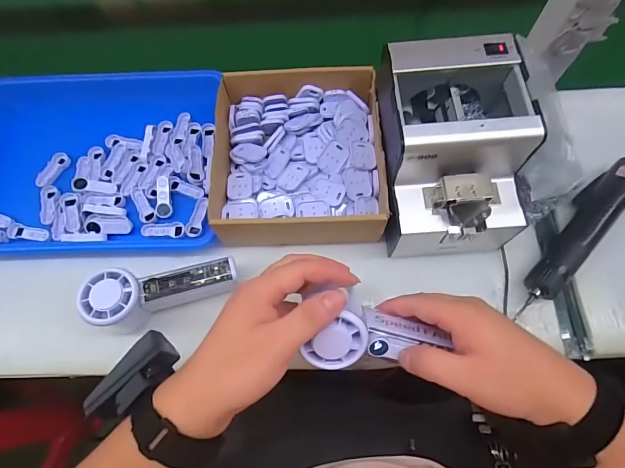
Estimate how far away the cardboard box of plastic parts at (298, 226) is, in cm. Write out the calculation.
Edge pixels: (210, 170), (386, 170)
True size ≈ 20.8 cm
Size in pixels = 386 - 210 = 176 px
Focal length ≈ 380 px
Distance = focal length · true size / size in pixels = 380 · 20.8 / 176 = 44.9 cm
